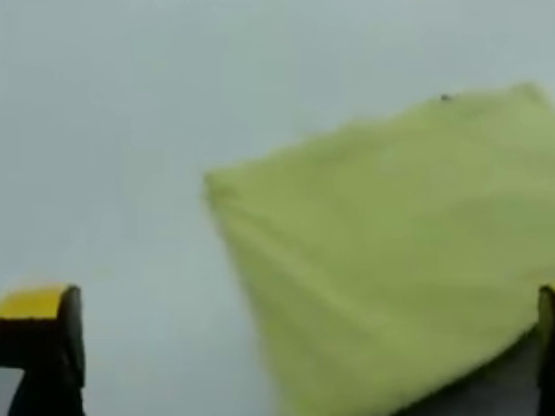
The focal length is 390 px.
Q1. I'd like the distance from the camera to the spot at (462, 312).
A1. Around 23.8 cm.

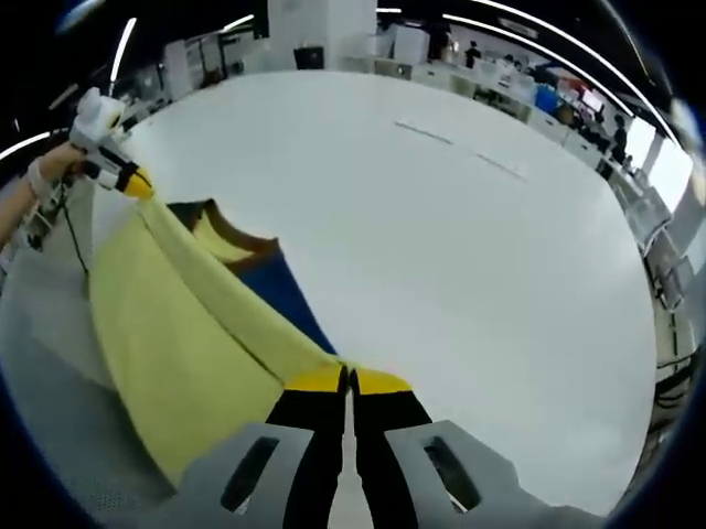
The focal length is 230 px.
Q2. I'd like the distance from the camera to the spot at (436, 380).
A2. Around 14.2 cm.

